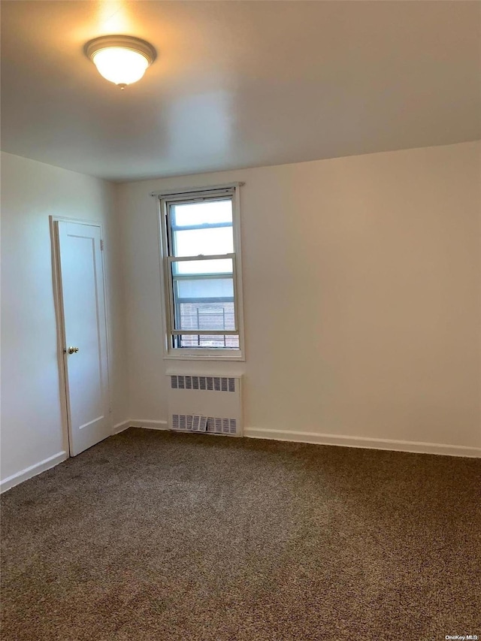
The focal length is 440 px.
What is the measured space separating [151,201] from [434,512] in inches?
149

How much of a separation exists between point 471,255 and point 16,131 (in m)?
3.62

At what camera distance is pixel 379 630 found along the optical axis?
1968mm

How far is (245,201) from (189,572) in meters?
3.22

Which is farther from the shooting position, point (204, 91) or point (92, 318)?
point (92, 318)

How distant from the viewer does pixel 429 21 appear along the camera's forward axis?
72.9 inches

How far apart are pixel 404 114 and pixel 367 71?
0.81m

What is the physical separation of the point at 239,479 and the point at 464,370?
214 cm

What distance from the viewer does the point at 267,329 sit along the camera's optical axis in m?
4.38

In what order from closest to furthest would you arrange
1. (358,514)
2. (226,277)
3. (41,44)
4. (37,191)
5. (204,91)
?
(41,44), (204,91), (358,514), (37,191), (226,277)

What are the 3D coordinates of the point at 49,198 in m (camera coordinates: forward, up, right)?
(3.88, 1.08, -1.68)

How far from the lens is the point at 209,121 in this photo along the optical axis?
295 centimetres

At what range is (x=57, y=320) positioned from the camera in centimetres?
397

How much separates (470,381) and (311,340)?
1.41m

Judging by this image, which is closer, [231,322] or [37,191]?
[37,191]

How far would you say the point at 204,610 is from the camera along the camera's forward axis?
6.97 ft

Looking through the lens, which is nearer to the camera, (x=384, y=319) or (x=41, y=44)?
(x=41, y=44)

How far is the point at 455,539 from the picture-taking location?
2.63 metres

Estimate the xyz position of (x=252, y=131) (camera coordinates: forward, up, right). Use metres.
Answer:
(3.19, 1.36, 0.08)

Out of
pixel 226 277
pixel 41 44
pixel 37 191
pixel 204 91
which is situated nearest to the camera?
pixel 41 44

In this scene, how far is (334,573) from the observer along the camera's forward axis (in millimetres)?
2359

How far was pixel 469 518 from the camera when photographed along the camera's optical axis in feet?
9.32

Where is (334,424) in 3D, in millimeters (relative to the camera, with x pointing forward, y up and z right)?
(4250, -996, 899)
